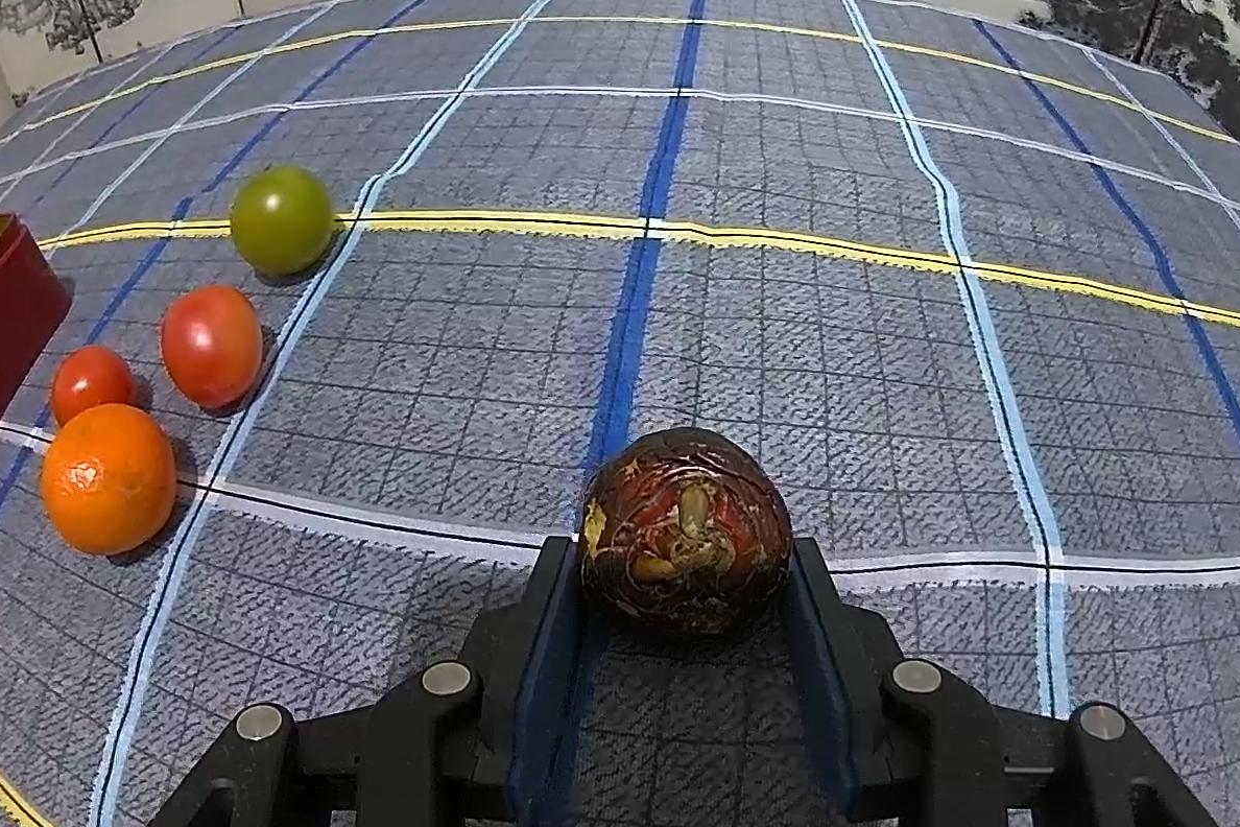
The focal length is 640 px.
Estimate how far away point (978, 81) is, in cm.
30.4
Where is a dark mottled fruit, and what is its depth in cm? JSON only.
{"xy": [686, 547], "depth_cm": 10.0}
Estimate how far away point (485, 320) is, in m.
0.173
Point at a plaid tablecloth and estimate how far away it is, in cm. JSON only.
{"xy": [788, 331], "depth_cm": 17.3}
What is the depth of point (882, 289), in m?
0.185
